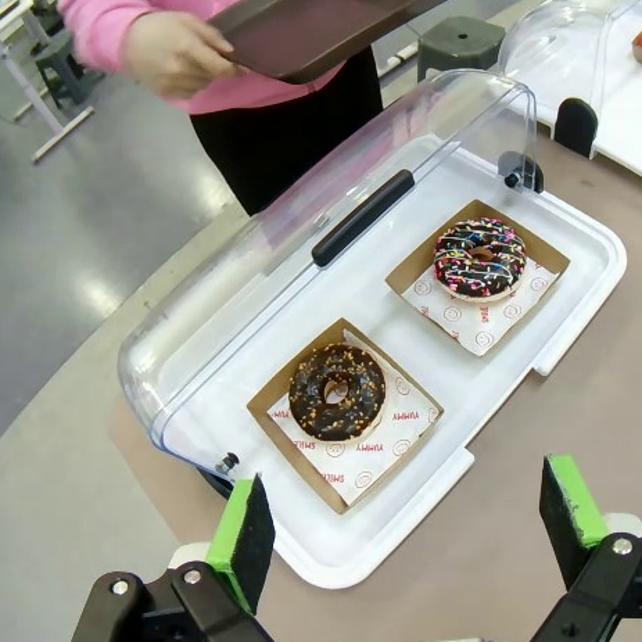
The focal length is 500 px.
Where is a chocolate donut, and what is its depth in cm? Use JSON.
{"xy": [337, 366], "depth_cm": 46.3}
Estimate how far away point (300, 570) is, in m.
0.396
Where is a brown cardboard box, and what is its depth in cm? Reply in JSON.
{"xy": [272, 393], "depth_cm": 47.7}
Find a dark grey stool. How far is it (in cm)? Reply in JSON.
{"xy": [65, 78], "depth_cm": 244.3}
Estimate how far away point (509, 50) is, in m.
0.555
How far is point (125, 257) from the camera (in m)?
1.856
